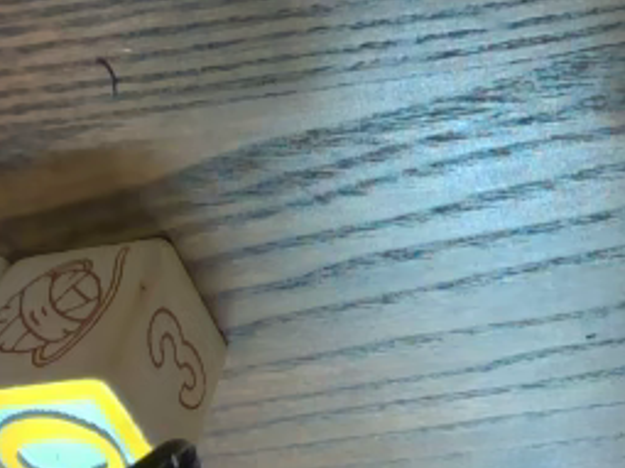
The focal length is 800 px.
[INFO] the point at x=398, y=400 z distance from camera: 159 millimetres
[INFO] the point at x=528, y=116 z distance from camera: 113 millimetres
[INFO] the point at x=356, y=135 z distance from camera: 120 millimetres
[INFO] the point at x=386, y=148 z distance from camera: 121 millimetres
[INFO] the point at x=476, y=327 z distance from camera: 143 millimetres
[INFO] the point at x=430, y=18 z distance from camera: 106 millimetres
